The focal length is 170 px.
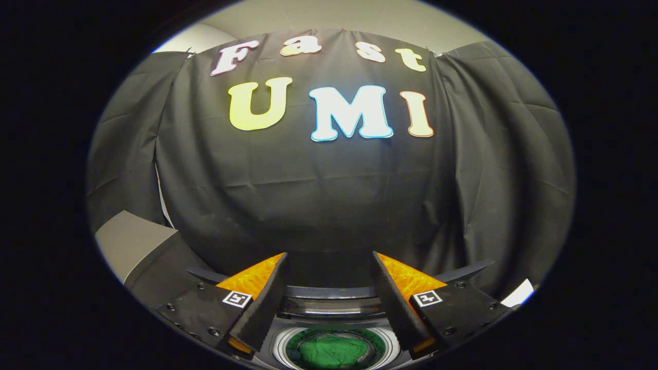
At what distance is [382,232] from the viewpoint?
0.772m

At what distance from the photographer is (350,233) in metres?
0.761

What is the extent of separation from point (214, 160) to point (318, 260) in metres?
0.776

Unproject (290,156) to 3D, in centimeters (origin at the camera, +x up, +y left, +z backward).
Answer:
(15.7, 18.3, -67.9)

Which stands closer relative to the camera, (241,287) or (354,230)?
(241,287)

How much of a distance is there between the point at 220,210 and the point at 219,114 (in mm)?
551

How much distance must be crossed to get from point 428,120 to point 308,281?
1.207 metres

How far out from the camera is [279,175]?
0.691 meters

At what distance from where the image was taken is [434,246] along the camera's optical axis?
78.0 cm

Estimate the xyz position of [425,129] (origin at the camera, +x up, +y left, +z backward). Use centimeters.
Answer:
(33.5, -44.9, -66.5)

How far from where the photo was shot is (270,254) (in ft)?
2.509

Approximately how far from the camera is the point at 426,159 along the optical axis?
0.701 metres

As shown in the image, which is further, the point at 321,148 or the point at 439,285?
the point at 321,148

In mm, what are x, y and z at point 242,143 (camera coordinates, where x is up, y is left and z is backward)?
(236, 413, -641)

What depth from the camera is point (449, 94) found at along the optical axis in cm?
57.0

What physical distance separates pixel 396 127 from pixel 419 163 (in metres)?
0.222

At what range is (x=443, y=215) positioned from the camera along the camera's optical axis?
0.727 meters

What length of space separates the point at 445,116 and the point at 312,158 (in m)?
0.725

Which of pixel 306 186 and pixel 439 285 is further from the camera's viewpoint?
pixel 306 186

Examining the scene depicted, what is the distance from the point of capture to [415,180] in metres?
0.721

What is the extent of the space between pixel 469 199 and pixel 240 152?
106.2 cm
